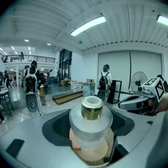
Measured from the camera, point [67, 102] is 2.12 metres away.
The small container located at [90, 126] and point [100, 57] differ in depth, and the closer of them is the small container located at [90, 126].
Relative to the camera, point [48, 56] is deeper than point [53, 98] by 3.88 metres.
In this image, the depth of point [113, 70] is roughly 2.28 metres.
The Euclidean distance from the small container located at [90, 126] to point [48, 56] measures 8.97 metres.
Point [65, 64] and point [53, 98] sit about 4.40 metres from each other.
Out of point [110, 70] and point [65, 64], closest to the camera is point [110, 70].
